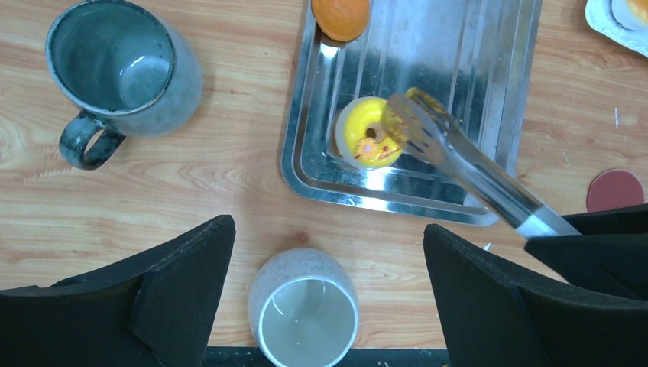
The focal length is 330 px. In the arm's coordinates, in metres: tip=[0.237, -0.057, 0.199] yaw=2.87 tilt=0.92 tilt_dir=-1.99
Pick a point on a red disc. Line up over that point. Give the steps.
Red disc: pixel (615, 191)
Spot straight below the gripper: (294, 210)
Offset right in the picture ≈ 0.403 m
Offset up in the picture ≈ 0.030 m
Picture right, in the arm's axes = (cos(yaw), sin(yaw)) = (cos(2.87), sin(2.87)) = (-0.963, 0.268)
Picture up, in the arm's axes = (-sin(yaw), cos(yaw)) = (-0.268, -0.963)
Move = offset right × picture right + offset up × picture up = 0.403 × (-0.963, 0.268) + 0.030 × (-0.268, -0.963) = (-0.396, 0.079) m
Goal = tip + move = (0.237, -0.057) + (-0.396, 0.079) = (-0.159, 0.022) m
Length of the move = √((-0.396)² + 0.079²) = 0.404 m
Lined up before moving (within 0.02 m)? 0.404 ≥ 0.02, so no
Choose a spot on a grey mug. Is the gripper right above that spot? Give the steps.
Grey mug: pixel (122, 69)
Spot straight below the gripper: (294, 210)
Offset right in the picture ≈ -0.159 m
Offset up in the picture ≈ 0.125 m
Picture right, in the arm's axes = (cos(yaw), sin(yaw)) = (cos(2.87), sin(2.87)) = (-0.963, 0.268)
Picture up, in the arm's axes = (-sin(yaw), cos(yaw)) = (-0.268, -0.963)
Move = offset right × picture right + offset up × picture up = -0.159 × (-0.963, 0.268) + 0.125 × (-0.268, -0.963) = (0.120, -0.163) m
Goal = tip + move = (0.237, -0.057) + (0.120, -0.163) = (0.357, -0.220) m
Length of the move = √(0.120² + (-0.163)²) = 0.202 m
Lined up (within 0.02 m)? 0.202 ≥ 0.02, so no
